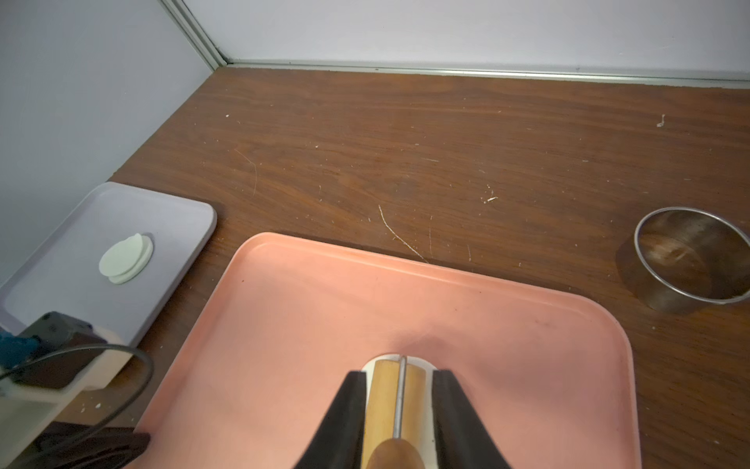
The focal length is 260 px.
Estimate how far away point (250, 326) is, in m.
0.29
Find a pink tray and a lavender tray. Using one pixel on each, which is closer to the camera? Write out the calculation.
Pink tray: pixel (324, 324), depth ~ 26.9 cm
Lavender tray: pixel (178, 227), depth ~ 39.1 cm
Compare the depths: 26.9 < 39.1
Closer to the camera: pink tray
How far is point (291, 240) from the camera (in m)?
0.33
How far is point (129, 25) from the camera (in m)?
0.50
